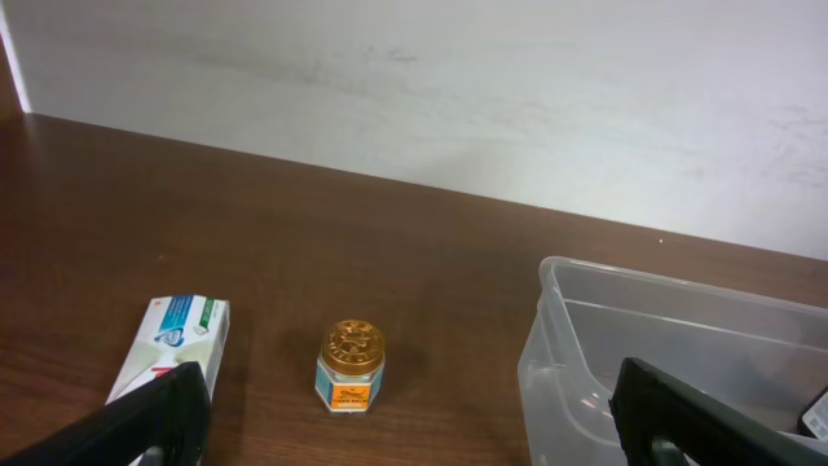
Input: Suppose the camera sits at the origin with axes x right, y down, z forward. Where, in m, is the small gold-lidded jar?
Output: (-0.039, 0.073, 0.255)
